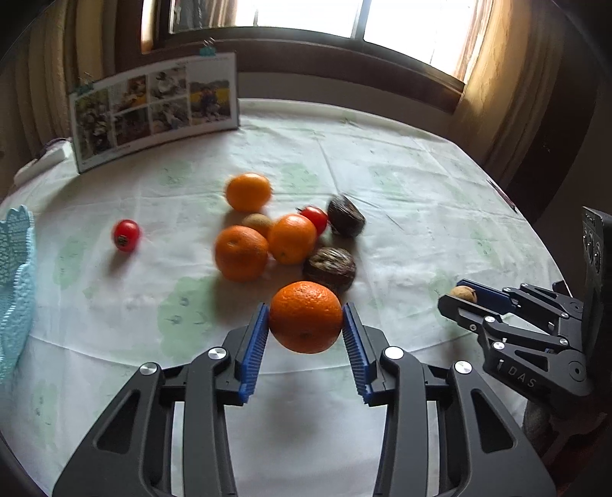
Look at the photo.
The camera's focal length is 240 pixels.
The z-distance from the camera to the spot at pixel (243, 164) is twenty-seven centimetres.
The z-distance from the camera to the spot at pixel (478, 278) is twenty centimetres.
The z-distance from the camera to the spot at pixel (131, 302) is fourteen centimetres.
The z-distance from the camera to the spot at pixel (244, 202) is twenty centimetres.
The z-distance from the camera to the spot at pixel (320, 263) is sixteen centimetres.
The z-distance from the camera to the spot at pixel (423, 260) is twenty-one centimetres.
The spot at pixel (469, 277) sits twenty centimetres from the camera.
